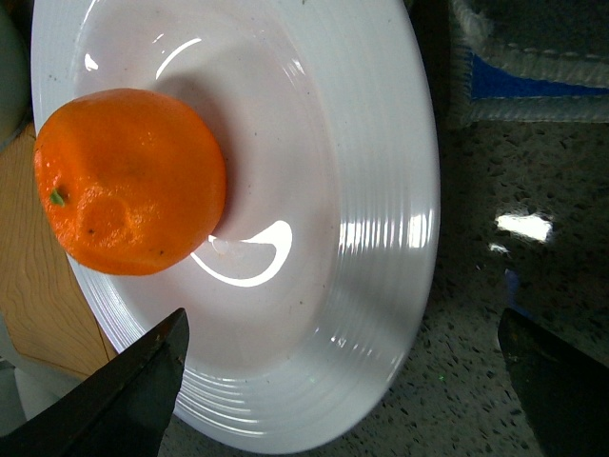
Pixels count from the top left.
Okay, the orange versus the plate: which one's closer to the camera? The plate
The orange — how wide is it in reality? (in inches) 2.8 inches
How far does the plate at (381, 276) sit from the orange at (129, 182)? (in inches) 3.5 inches
